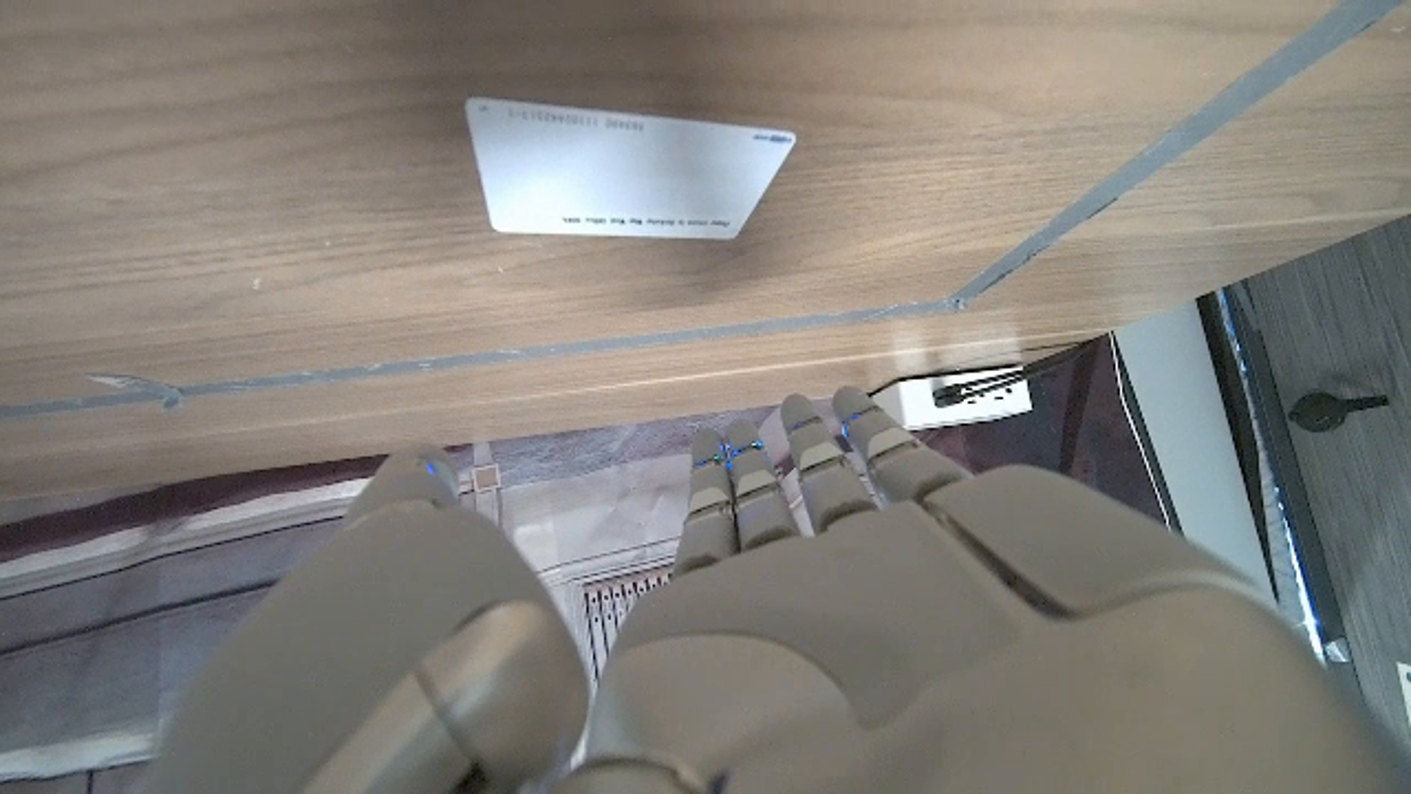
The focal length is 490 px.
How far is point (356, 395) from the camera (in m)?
0.309
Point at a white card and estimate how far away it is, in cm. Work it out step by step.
Location: (589, 173)
Edges: (479, 163), (762, 193)
Apparent span = sqrt((762 - 479)^2 + (193 - 163)^2) = 285 px
Real span ≈ 8.4 cm
Distance from the camera = focal length * real span / apparent span = 490 * 8.4 / 285 = 14.4 cm
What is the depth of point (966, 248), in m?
0.227
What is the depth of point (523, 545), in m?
0.523
